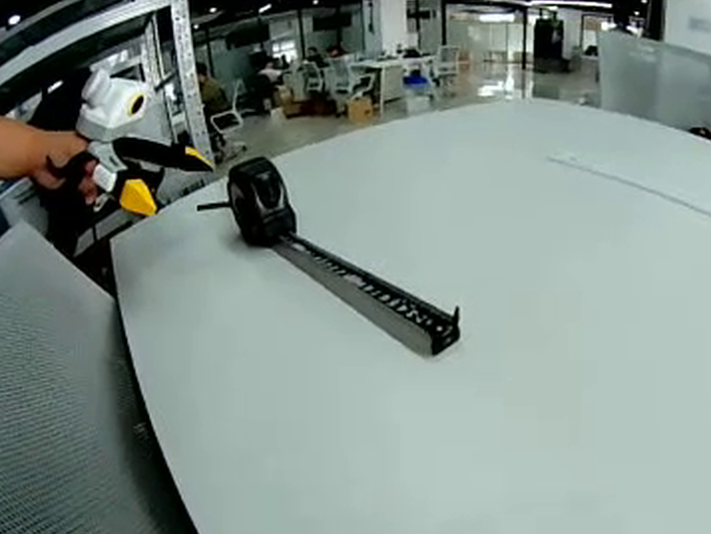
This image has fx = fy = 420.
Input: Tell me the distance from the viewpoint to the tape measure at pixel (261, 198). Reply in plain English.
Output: In this image, the depth of the tape measure at pixel (261, 198) is roughly 42.5 cm.
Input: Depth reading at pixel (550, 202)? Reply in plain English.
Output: Seen from the camera, pixel (550, 202) lies at a depth of 39.8 cm.
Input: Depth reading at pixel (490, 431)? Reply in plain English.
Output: From the lens, pixel (490, 431) is about 19.1 cm away.
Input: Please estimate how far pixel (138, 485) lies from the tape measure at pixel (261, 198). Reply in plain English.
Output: As the crow flies, pixel (138, 485) to the tape measure at pixel (261, 198) is 28.7 cm.
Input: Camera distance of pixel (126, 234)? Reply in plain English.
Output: The camera depth at pixel (126, 234) is 64.7 cm.
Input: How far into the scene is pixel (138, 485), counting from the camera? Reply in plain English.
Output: Looking through the camera, pixel (138, 485) is about 22.9 cm away.
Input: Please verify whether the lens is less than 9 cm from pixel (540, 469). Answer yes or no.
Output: no
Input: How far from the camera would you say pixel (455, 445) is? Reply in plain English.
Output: The camera sees pixel (455, 445) at a depth of 18.9 cm.
